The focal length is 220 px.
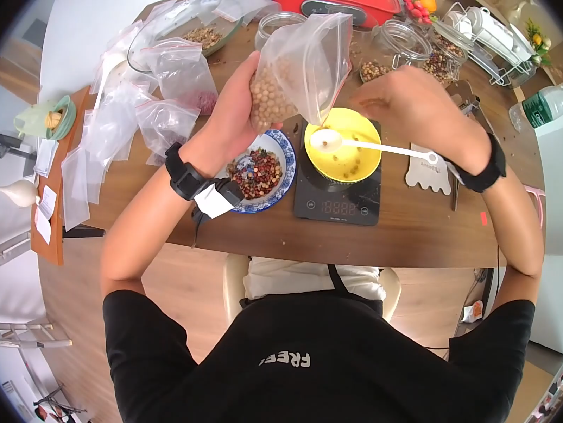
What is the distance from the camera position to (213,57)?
366 mm

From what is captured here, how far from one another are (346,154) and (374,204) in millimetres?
94

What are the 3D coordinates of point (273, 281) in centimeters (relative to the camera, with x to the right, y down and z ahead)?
(-1.9, 15.4, 46.1)

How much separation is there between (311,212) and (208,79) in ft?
0.92

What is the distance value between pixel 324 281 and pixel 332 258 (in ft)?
0.38

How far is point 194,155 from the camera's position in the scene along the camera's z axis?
8.52 inches

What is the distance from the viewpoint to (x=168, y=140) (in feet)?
0.96

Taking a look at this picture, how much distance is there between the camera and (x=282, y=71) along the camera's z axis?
17.5cm

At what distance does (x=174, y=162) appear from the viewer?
0.714ft

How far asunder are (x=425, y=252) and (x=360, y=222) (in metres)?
0.16

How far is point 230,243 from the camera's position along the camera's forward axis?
364 millimetres

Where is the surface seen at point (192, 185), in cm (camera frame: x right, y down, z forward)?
(-9.9, -3.0, 22.6)

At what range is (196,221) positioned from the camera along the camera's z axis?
26.5 cm

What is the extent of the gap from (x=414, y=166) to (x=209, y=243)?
0.41 metres

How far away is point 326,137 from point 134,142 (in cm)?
37.9

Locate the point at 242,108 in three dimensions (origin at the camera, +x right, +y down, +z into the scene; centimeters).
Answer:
(-4.3, -11.1, 21.2)

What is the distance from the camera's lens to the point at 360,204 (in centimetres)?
33.7

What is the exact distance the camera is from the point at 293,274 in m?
0.46
